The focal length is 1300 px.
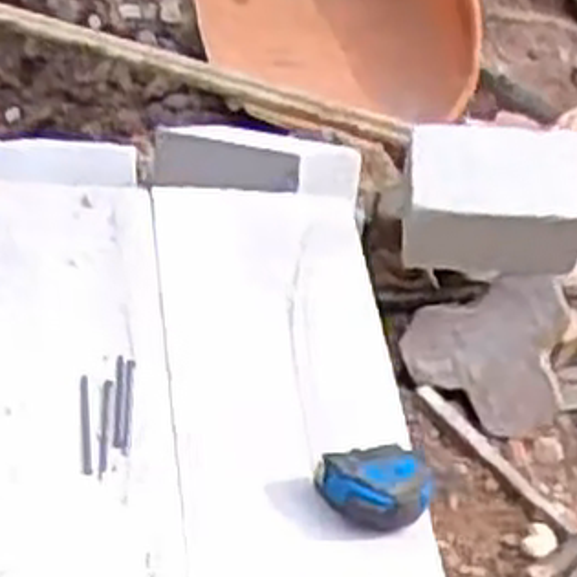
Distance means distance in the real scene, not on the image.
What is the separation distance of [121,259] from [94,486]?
0.237 meters

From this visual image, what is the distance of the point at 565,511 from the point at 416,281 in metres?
0.312

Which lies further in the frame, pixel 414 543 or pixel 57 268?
pixel 57 268

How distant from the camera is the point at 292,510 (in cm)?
99.5

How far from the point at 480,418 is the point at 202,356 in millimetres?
528

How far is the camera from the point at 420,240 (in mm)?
1449

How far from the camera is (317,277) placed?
118.0cm

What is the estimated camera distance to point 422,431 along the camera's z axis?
1471 mm

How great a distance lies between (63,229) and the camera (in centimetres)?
113.0

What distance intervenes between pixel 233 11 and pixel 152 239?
0.784 meters

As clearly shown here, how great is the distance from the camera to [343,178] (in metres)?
1.314

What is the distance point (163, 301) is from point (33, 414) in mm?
175

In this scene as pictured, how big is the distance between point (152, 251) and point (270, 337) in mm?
129

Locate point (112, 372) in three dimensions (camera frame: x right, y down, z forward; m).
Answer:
(-0.141, 0.067, 1.036)

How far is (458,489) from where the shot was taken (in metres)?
1.434

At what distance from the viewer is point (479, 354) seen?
1.506 m

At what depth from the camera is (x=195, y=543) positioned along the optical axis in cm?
95.1

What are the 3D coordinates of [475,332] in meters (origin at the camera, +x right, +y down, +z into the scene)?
(0.211, 0.052, 1.510)

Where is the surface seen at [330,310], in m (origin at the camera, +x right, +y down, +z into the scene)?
(0.037, 0.020, 1.156)
